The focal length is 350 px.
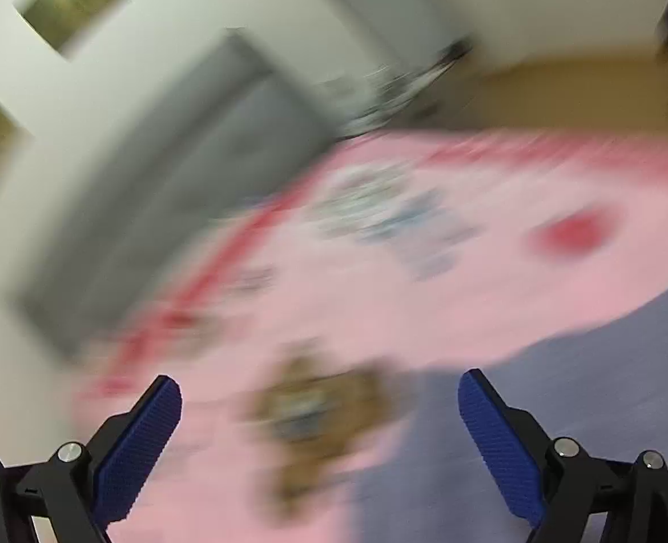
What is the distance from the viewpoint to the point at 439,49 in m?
3.044

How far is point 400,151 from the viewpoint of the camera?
69.8cm

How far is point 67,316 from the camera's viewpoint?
46.94 inches

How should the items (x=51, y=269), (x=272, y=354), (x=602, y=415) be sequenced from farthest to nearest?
(x=51, y=269) → (x=272, y=354) → (x=602, y=415)

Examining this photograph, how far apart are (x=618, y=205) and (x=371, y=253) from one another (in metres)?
0.320

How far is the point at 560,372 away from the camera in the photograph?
151 mm

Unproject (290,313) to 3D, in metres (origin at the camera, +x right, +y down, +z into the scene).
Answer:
(-0.065, 0.062, 0.518)

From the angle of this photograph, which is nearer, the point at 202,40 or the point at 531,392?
the point at 531,392

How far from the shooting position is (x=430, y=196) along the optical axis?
48.7 cm

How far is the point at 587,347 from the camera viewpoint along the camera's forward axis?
14.8 cm

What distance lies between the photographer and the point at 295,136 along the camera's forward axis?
1249 millimetres

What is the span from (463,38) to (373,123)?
291.9 centimetres

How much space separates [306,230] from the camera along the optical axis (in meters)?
0.723

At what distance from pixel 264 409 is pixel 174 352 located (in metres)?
0.500

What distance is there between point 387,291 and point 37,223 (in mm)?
1623

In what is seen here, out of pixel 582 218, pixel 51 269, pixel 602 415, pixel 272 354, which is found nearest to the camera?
pixel 602 415

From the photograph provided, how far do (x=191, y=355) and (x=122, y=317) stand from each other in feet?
2.505

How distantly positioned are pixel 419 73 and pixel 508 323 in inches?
54.87

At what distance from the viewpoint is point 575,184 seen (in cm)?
30.3

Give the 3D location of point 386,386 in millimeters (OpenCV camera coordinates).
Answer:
(47, 102, 302)

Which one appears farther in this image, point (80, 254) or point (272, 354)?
point (80, 254)

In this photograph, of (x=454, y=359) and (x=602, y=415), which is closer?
(x=602, y=415)

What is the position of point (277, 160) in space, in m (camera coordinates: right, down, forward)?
(-0.205, -0.410, 1.243)
